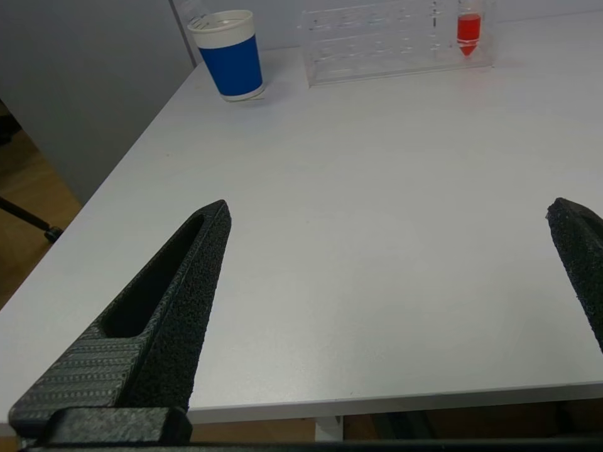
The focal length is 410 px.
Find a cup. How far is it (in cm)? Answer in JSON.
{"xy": [223, 32], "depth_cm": 47.4}
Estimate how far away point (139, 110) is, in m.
0.826
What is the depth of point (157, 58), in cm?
74.3
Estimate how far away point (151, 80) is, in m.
0.775
